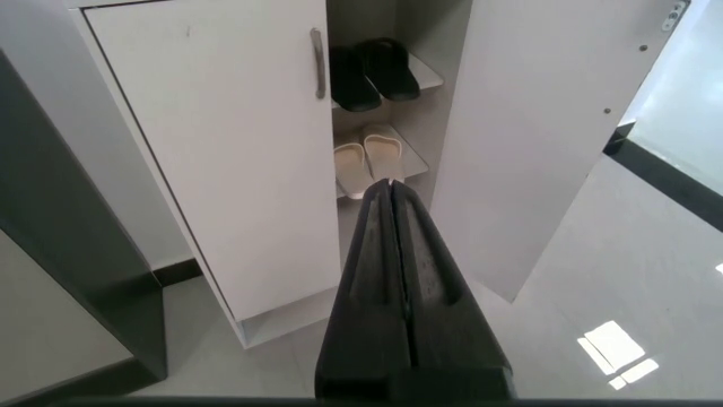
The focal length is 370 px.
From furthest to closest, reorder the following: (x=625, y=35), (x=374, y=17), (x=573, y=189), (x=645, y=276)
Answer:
(x=645, y=276)
(x=374, y=17)
(x=573, y=189)
(x=625, y=35)

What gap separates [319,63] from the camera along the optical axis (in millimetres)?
465

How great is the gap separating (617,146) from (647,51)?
3.912ft

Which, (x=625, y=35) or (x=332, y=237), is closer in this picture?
(x=625, y=35)

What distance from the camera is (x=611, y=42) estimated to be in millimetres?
435

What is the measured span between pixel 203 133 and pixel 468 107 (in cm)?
42.7

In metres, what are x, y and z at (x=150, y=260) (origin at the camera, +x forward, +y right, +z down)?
(0.943, -0.526, 0.131)

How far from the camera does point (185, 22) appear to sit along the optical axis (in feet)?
1.24

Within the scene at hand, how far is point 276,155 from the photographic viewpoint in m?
0.54

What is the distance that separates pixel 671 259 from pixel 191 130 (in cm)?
128.8

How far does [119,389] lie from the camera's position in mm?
789

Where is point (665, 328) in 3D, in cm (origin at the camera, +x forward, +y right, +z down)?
(94.0, 77.1, 30.2)

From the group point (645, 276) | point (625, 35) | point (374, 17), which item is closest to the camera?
point (625, 35)

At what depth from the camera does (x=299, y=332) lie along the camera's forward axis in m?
0.93

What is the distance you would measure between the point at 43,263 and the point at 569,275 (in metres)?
1.14

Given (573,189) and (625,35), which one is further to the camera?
(573,189)

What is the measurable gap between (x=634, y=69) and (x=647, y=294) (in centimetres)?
82.5

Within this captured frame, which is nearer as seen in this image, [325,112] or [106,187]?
[325,112]

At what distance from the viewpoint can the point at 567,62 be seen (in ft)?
1.58

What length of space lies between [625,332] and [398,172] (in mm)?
708

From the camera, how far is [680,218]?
1.18m

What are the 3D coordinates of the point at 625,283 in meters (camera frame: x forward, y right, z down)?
(1.020, 0.727, 0.205)

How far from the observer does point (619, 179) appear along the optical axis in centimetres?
127.8
